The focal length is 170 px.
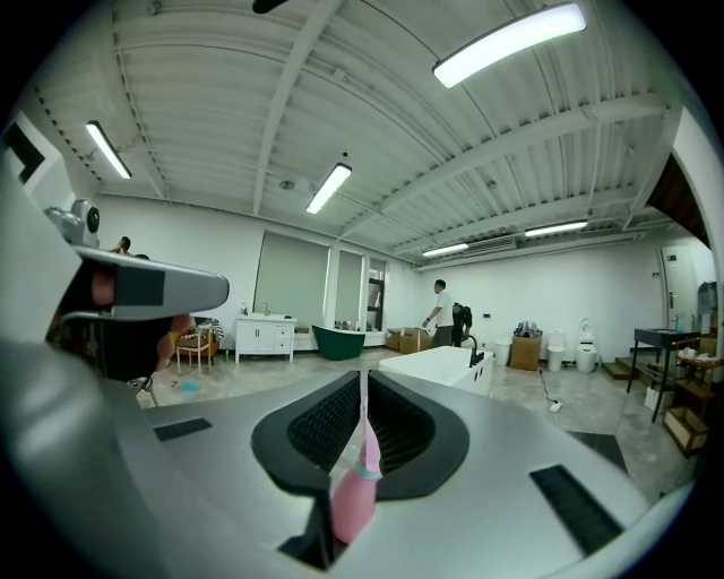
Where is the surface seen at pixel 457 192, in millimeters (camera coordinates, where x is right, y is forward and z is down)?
(1486, 2249, -1472)

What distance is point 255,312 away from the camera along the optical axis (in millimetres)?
3012

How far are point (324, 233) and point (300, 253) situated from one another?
0.698m

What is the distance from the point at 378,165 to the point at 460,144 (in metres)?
1.033

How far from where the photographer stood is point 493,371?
2513 millimetres

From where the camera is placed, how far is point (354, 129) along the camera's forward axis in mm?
1404

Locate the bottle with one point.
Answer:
(352, 494)

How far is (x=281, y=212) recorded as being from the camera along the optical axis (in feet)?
10.106

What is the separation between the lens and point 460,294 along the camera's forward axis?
4436 millimetres

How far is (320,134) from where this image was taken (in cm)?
145.6

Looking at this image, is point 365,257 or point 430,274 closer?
point 365,257

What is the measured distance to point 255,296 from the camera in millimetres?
3014

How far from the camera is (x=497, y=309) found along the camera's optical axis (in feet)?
11.878

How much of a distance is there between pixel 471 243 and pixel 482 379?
3.073 m

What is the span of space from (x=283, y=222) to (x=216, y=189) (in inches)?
55.40

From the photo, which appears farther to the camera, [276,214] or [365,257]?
[365,257]

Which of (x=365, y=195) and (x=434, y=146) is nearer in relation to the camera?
(x=434, y=146)

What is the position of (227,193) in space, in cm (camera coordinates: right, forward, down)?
(-242.8, 238.2, -169.2)
